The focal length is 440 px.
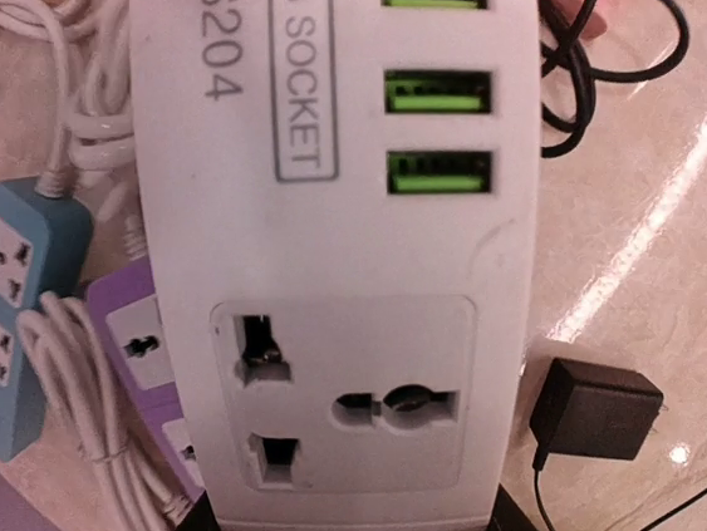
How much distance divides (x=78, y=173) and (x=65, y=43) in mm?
61

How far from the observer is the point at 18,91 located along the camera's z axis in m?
0.17

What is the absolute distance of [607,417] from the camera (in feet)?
0.50

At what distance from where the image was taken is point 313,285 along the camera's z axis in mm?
51

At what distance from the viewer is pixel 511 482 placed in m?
0.19

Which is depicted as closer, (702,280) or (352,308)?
(352,308)

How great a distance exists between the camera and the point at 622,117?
0.15 meters

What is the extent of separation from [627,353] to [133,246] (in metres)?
0.23

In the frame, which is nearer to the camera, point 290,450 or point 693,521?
point 290,450

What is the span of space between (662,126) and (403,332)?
0.570ft

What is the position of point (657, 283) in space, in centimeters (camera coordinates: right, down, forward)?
(13.5, 0.8, 16.5)

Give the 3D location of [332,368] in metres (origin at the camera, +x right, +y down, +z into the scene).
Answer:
(-0.003, 0.013, 0.054)

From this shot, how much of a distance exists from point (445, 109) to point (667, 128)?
0.553 ft

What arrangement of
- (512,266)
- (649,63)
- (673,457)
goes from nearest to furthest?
(512,266), (649,63), (673,457)

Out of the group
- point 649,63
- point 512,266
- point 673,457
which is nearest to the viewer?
point 512,266

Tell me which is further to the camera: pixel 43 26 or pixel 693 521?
pixel 693 521

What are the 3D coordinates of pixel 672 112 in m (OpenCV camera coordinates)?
(0.138, -0.066, 0.150)

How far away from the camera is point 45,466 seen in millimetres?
216

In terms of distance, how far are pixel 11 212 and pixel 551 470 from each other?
27.5 cm

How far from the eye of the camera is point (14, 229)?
15.0 centimetres

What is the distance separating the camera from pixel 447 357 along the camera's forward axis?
5.4 centimetres

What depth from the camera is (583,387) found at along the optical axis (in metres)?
0.15

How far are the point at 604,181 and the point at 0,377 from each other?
0.29m
